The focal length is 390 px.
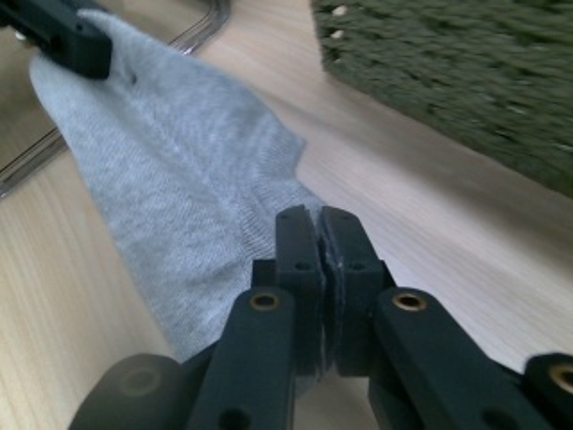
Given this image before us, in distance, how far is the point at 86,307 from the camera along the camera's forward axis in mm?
160

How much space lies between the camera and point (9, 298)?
172 mm

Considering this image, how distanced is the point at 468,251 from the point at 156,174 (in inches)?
4.31

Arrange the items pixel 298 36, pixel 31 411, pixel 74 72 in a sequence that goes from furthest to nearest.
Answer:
1. pixel 298 36
2. pixel 74 72
3. pixel 31 411

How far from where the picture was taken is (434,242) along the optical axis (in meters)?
0.14

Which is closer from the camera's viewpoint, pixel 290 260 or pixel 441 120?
pixel 290 260

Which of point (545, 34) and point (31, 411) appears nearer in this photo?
point (545, 34)

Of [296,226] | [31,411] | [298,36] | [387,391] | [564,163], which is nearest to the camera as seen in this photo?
[387,391]

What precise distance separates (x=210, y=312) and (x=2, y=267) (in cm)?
14.0

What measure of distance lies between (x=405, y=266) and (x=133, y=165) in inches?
4.02

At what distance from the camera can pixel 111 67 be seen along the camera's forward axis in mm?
164

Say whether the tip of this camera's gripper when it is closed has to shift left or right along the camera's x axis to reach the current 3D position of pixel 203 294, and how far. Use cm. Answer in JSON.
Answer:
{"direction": "left", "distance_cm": 3.0}

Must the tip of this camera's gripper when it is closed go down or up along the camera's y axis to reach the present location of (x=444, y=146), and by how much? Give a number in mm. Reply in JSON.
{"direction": "up", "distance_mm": 35}

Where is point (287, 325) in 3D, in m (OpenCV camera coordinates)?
(0.000, 0.018, 0.062)

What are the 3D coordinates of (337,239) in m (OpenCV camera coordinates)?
(0.011, 0.005, 0.086)

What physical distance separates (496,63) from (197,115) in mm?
103

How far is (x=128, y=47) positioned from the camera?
0.513 ft

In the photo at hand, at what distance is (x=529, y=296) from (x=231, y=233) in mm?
93

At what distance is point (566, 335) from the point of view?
0.11 m

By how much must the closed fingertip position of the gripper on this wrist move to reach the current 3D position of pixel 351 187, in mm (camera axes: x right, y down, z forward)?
(20, -19, 44)

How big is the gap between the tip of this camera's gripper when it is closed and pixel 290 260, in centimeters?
3.4

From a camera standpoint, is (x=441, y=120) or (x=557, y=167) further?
(x=441, y=120)

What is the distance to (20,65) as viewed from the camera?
279 millimetres

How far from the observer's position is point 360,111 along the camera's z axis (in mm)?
175

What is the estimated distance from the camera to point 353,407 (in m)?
0.12

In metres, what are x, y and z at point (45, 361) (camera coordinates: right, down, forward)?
(-0.096, 0.058, 0.152)

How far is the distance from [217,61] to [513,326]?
0.19 meters
